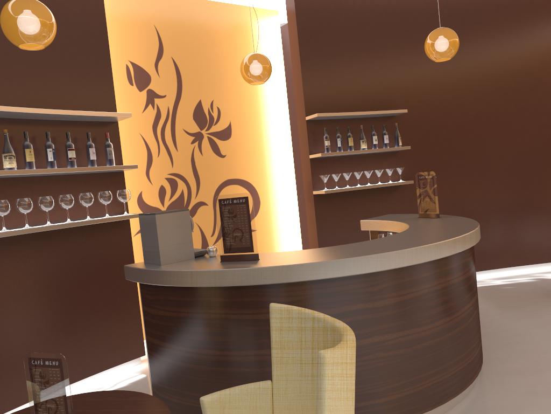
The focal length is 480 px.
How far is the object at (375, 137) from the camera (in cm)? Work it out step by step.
Edge pixels: (373, 125), (375, 149)
Real span: about 29.3 cm
Span in the image = sqrt((375 - 373)^2 + (149 - 125)^2) = 24 px
Distance = focal length * real span / span in the image = 480 * 29.3 / 24 = 586.0 cm
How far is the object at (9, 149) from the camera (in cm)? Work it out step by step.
Edge pixels: (6, 129), (10, 170)
Real span: about 29.4 cm
Span in the image = sqrt((10 - 6)^2 + (170 - 129)^2) = 41 px
Distance = focal length * real span / span in the image = 480 * 29.4 / 41 = 344.2 cm
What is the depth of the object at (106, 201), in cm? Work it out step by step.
Edge pixels: (106, 190), (106, 217)
Real span: about 22.6 cm
Span in the image = 217 - 190 = 27 px
Distance = focal length * real span / span in the image = 480 * 22.6 / 27 = 401.8 cm
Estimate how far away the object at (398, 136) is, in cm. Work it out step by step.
Edge pixels: (397, 123), (397, 147)
Real span: about 30.0 cm
Span in the image = 147 - 123 = 24 px
Distance = focal length * real span / span in the image = 480 * 30.0 / 24 = 600.0 cm
